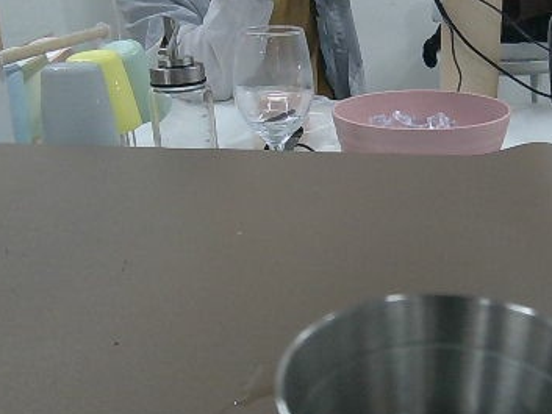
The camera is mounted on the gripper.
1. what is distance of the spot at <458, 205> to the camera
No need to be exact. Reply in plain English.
Looks like 48cm.
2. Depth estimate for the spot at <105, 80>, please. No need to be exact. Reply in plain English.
Close to 75cm.
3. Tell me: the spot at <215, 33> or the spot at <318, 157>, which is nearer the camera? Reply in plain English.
The spot at <318, 157> is nearer the lens.
